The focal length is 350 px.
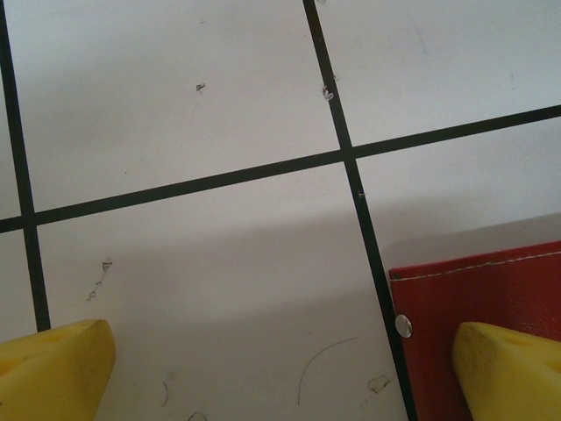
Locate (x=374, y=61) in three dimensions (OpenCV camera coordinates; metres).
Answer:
(0.032, -0.051, 0.116)

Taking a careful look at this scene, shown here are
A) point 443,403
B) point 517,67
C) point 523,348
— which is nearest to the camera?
point 523,348

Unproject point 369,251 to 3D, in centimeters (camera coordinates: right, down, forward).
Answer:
(2.8, 1.2, 10.7)

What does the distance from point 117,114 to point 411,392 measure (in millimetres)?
124

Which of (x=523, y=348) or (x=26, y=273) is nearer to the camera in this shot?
(x=523, y=348)

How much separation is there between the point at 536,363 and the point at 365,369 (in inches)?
1.81

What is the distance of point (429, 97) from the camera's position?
0.377 feet

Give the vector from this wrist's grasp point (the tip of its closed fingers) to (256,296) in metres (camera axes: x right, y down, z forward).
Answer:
(-0.008, -0.009, 0.010)

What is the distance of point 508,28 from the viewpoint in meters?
0.120

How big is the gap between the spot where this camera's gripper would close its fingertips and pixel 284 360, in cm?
1.2

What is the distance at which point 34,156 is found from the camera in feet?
0.347

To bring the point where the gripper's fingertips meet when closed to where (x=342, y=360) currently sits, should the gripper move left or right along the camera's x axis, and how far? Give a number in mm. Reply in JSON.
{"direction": "right", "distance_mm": 17}

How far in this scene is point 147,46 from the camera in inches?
4.42

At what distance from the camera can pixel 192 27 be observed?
11.4cm

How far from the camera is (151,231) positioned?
0.343ft

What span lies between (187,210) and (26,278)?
0.051 metres

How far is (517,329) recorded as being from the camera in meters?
0.096

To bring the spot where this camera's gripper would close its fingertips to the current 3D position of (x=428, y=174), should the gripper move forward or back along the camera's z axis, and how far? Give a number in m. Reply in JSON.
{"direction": "forward", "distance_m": 0.018}

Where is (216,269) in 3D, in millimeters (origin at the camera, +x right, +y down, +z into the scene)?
(-19, 17, 104)

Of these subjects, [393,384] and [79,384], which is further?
[393,384]

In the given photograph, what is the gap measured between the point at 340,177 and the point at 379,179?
0.041ft

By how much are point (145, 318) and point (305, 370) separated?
49 millimetres

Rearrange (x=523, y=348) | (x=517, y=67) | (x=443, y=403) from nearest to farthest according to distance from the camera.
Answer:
(x=523, y=348) → (x=443, y=403) → (x=517, y=67)

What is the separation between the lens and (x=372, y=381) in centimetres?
10.2

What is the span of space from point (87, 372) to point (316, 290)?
6.3 cm

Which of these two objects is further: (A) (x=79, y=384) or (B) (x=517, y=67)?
(B) (x=517, y=67)

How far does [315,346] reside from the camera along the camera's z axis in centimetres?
10.3
